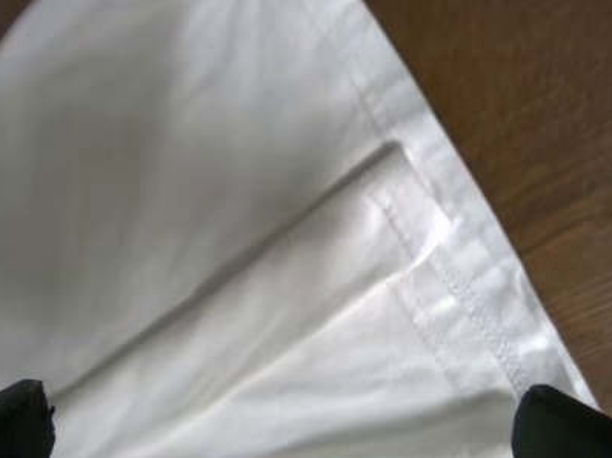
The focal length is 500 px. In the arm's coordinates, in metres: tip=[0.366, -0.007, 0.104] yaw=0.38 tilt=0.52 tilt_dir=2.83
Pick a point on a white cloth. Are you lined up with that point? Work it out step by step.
White cloth: at (176, 228)
Spot straight below the gripper: (399, 285)
Error right in the picture ≈ -0.106 m
Error up in the picture ≈ 0.018 m
Picture right, in the arm's axes = (cos(yaw), sin(yaw)) = (cos(0.38), sin(0.38)) = (0.929, 0.371)
Picture up, in the arm's axes = (-sin(yaw), cos(yaw)) = (-0.371, 0.929)
Move = error right * picture right + error up * picture up = -0.106 * (0.929, 0.371) + 0.018 * (-0.371, 0.929) = (-0.105, -0.023) m
New position = tip + move = (0.366, -0.007) + (-0.105, -0.023) = (0.261, -0.030) m
Distance to move = sqrt((-0.105)^2 + (-0.023)^2) = 0.107 m
Lined up (within 0.02 m)? 0.107 >= 0.02, so no
